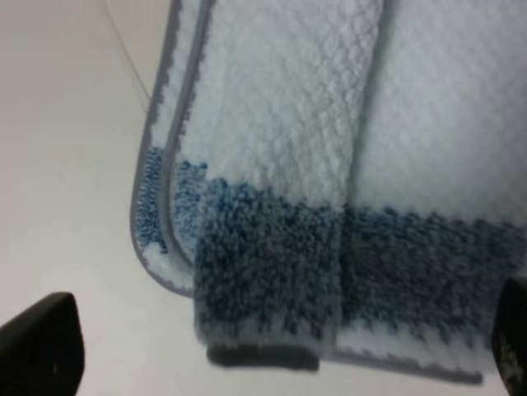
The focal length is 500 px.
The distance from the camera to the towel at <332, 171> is 177mm.
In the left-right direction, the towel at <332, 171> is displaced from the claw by 20mm right.
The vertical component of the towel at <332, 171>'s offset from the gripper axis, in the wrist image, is 16mm up.
